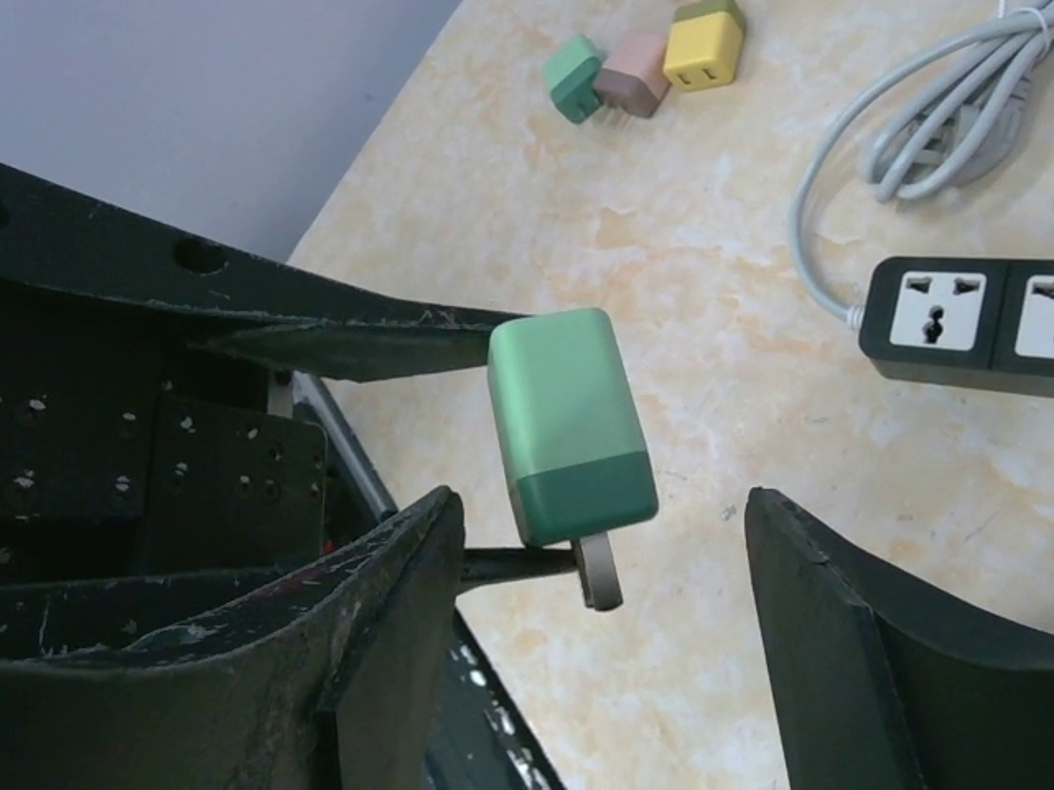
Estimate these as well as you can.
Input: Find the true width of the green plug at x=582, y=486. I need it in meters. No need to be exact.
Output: About 0.03 m.
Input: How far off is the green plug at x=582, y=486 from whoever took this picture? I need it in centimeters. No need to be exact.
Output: About 14 cm.
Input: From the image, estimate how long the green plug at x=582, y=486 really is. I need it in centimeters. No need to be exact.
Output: About 4 cm.
